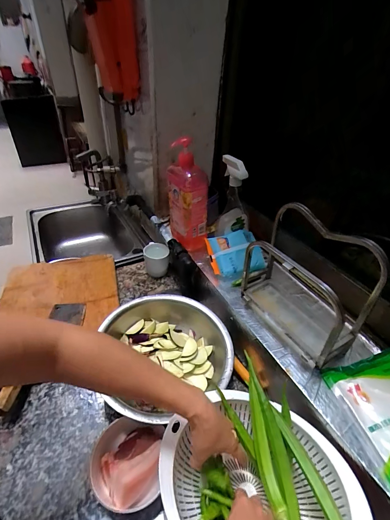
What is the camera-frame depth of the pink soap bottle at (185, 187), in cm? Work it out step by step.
Edges: (188, 137), (188, 251)
True size across the view ≈ 29.7 cm
Apparent size = 251 − 137 = 114 px
Focal length ≈ 270 px
Depth = focal length × true size / apparent size = 270 × 29.7 / 114 = 70.3 cm
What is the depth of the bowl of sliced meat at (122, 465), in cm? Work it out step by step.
Edges: (127, 417), (127, 513)
True size across the view ≈ 15.3 cm
Apparent size = 513 − 417 = 96 px
Depth = focal length × true size / apparent size = 270 × 15.3 / 96 = 43.0 cm
